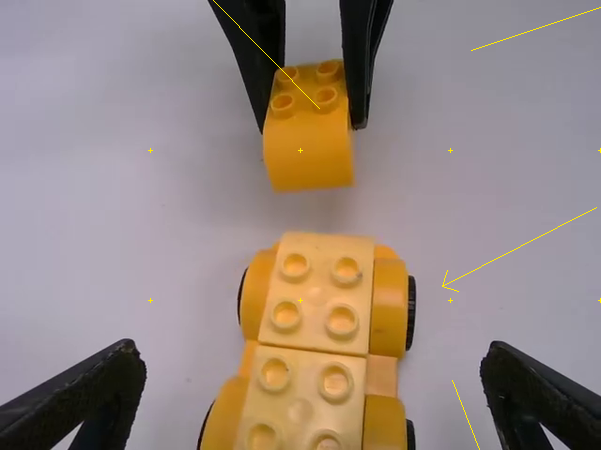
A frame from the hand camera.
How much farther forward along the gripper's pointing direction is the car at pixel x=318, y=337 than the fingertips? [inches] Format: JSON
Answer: {"value_in": 0.4}
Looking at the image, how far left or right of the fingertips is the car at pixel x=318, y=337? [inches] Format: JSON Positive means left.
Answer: {"left_in": -0.1}
